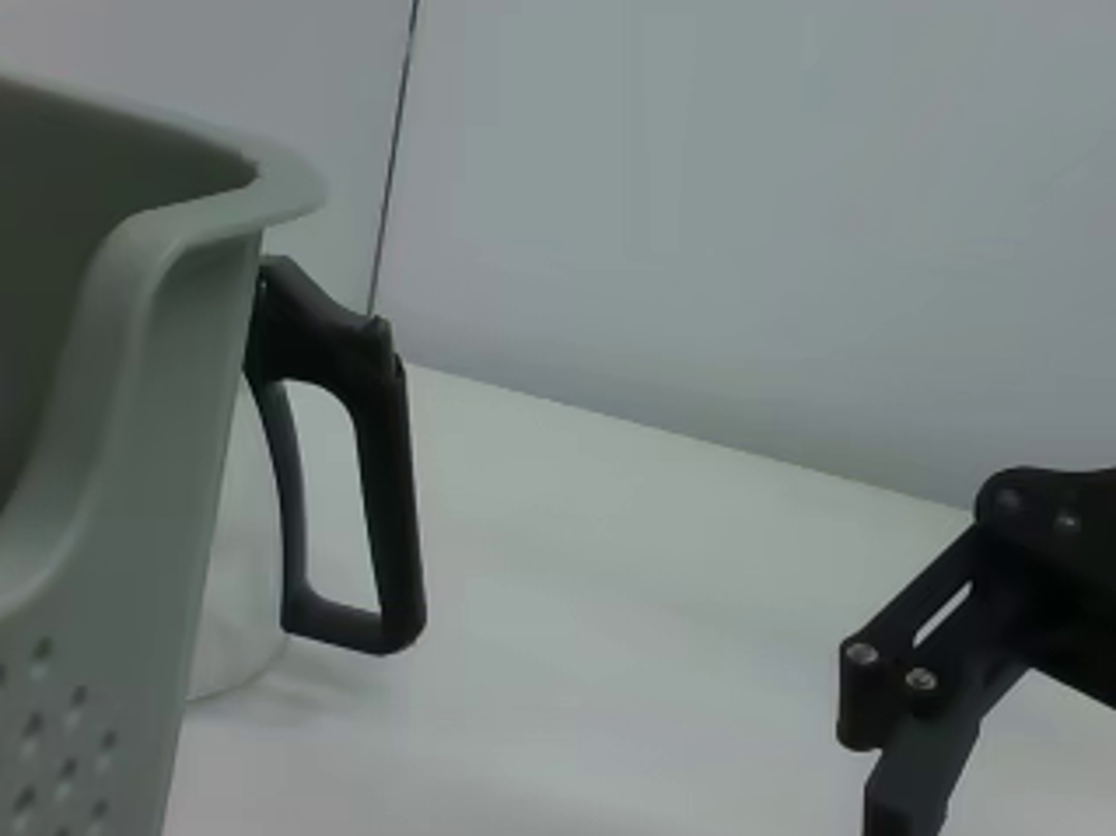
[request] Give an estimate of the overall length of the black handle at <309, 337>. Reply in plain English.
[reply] Measured end to end, the black handle at <309, 337> is approximately 105 mm.
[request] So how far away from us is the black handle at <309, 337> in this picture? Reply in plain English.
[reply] The black handle at <309, 337> appears at a camera distance of 555 mm.
